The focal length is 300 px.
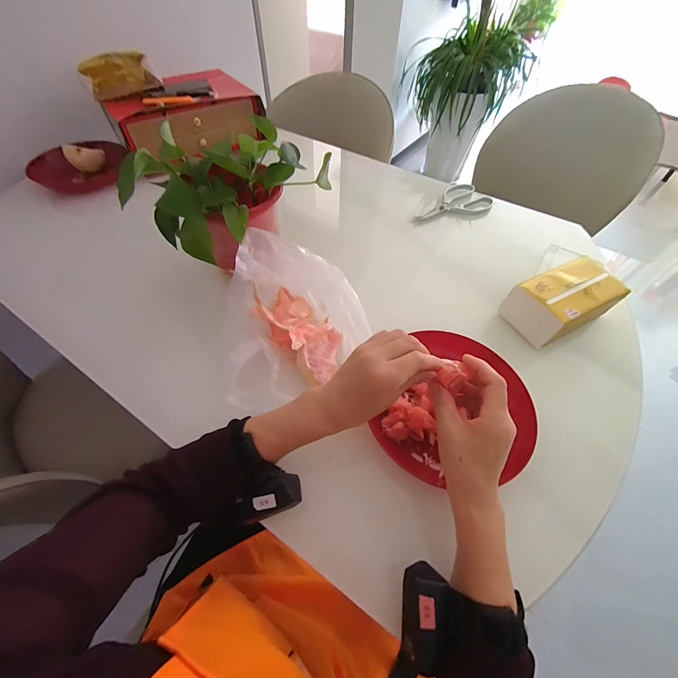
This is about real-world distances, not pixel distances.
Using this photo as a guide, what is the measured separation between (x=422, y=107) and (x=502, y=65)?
1.276 feet

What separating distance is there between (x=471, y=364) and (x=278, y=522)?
286 millimetres

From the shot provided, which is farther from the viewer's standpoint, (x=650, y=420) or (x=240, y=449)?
(x=650, y=420)

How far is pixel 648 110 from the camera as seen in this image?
2.534ft

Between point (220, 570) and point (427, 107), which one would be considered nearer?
point (220, 570)

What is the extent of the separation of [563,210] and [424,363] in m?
1.064

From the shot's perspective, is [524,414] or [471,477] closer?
[471,477]

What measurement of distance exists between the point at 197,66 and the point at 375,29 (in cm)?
122.5

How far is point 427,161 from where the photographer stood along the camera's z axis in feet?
6.057

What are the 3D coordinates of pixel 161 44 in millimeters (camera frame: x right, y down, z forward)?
(-455, -757, 770)

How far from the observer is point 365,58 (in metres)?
1.630

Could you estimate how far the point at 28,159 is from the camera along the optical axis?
657 mm

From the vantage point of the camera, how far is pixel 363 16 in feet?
4.943

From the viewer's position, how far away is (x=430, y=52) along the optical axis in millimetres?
1450

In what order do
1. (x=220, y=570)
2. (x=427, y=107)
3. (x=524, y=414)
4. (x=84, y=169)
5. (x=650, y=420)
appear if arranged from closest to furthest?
(x=524, y=414) → (x=220, y=570) → (x=84, y=169) → (x=427, y=107) → (x=650, y=420)

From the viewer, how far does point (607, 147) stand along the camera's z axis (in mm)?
860

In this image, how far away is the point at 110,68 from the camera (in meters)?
0.655

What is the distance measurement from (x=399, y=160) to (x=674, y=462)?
8.005ft

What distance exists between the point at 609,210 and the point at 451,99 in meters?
1.084

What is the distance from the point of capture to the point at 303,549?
1.166ft

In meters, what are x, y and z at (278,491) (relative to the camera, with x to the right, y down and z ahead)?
(-0.059, 0.149, 0.294)

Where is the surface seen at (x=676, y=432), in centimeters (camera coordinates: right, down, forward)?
(190.5, 52.7, 168.9)

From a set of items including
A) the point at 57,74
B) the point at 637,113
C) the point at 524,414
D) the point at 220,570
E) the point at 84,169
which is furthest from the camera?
the point at 637,113
